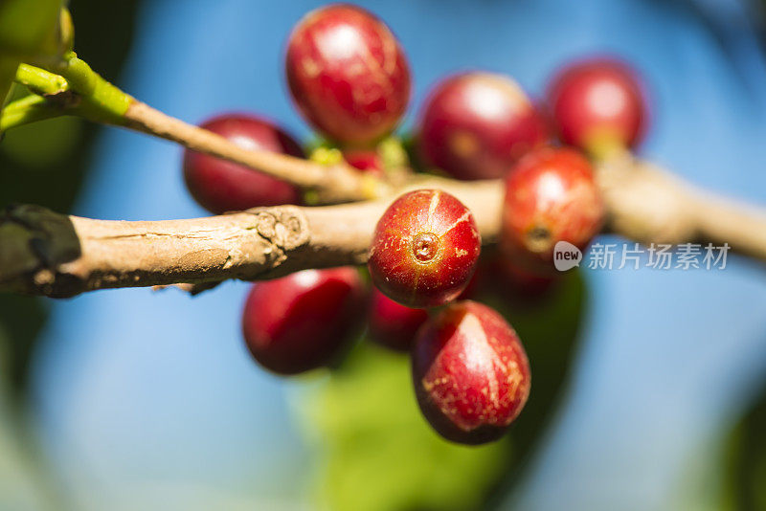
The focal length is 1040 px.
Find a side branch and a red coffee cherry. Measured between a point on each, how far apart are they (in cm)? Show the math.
Side branch: at (259, 159), depth ~ 11.1 cm
Red coffee cherry: at (470, 373), depth ~ 11.1 cm
Difference across the image ~ 3.2 cm
Depth difference = 11.1 - 11.1 = 0.0 cm
Total distance = sqrt(difference across the image**2 + depth difference**2) = sqrt(3.2**2 + 0.0**2) = 3.2 cm
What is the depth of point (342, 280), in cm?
14.0
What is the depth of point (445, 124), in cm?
14.9
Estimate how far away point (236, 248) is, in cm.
9.4
